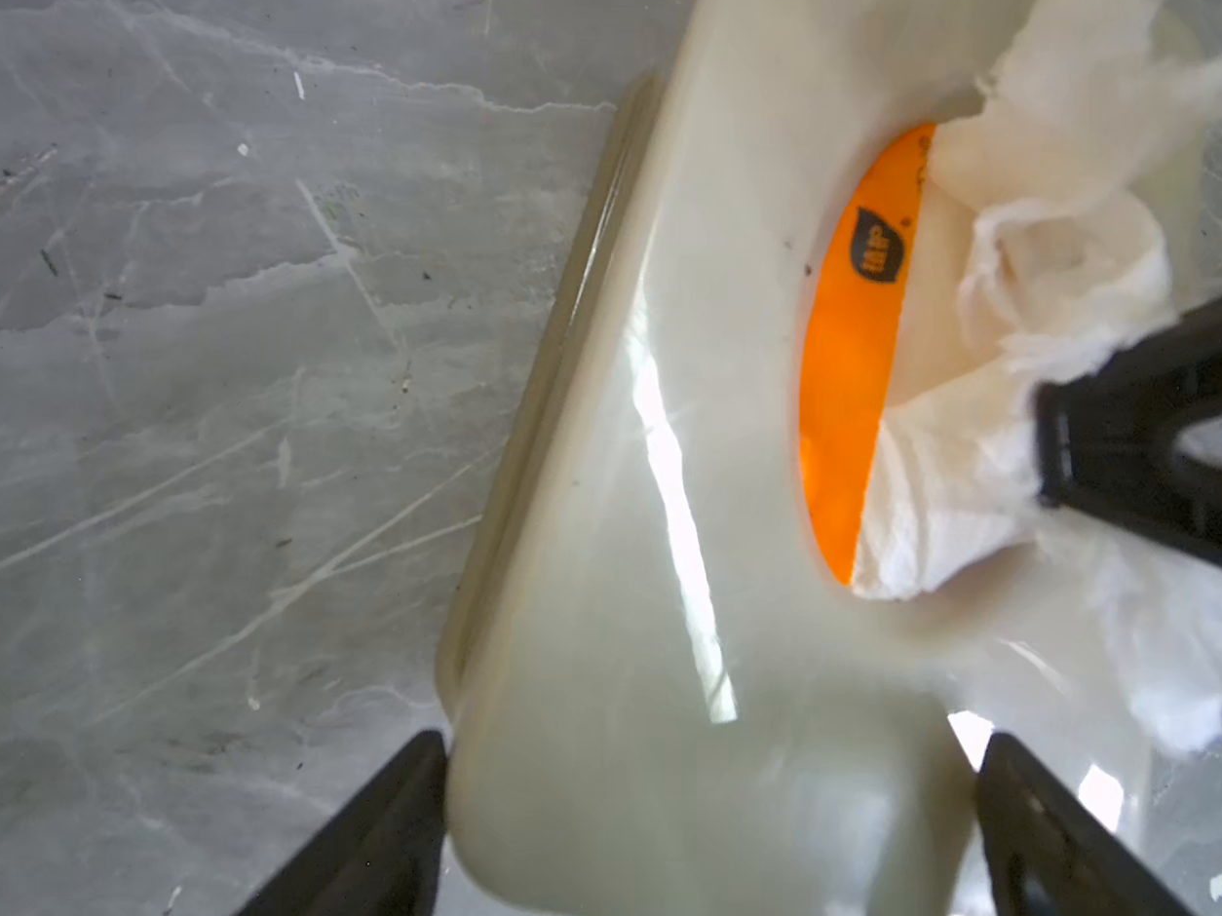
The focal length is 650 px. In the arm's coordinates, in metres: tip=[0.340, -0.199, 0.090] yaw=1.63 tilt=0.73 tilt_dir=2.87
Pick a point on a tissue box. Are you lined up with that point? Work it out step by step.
Tissue box: at (673, 339)
Going straight down, the gripper lands at: (611, 668)
Gap right in the picture ≈ -0.009 m (as if seen from straight overhead; perspective puts the point's pixel right of the landing spot)
Gap up in the picture ≈ 0.057 m
Picture right, in the arm's axes = (cos(yaw), sin(yaw)) = (cos(1.63), sin(1.63)) = (-0.059, 0.998)
Picture up, in the arm's axes = (-sin(yaw), cos(yaw)) = (-0.998, -0.059)
Move = gap right × picture right + gap up × picture up = -0.009 × (-0.059, 0.998) + 0.057 × (-0.998, -0.059) = (-0.056, -0.012) m
Target = tip + move = (0.340, -0.199) + (-0.056, -0.012) = (0.284, -0.211) m
Distance to move = √((-0.056)² + (-0.012)²) = 0.057 m
Lined up (within 0.02 m)? 0.057 ≥ 0.02, so no
